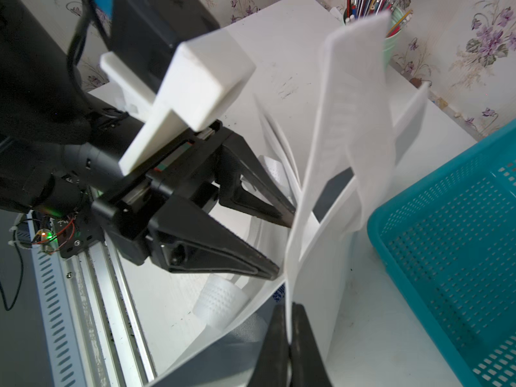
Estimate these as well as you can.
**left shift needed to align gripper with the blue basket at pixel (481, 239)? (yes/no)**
No.

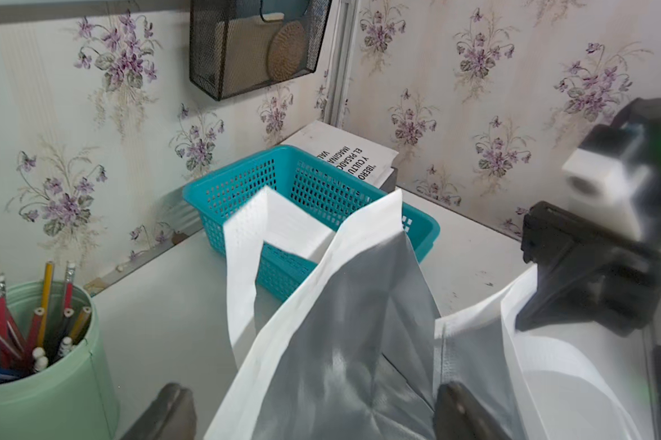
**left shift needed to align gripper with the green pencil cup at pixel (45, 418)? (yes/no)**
Yes.

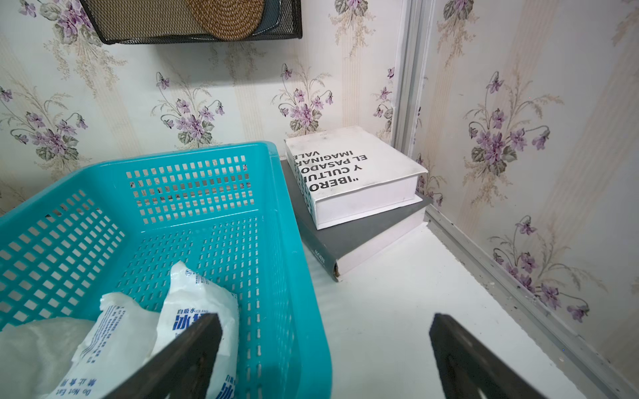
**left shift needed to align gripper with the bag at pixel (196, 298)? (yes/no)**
Yes.

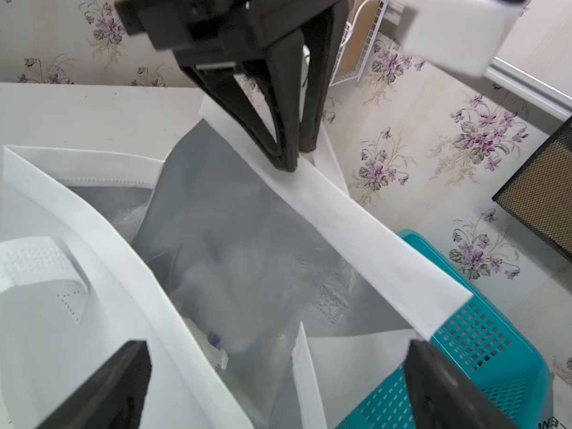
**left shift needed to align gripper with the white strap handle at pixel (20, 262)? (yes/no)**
Yes.

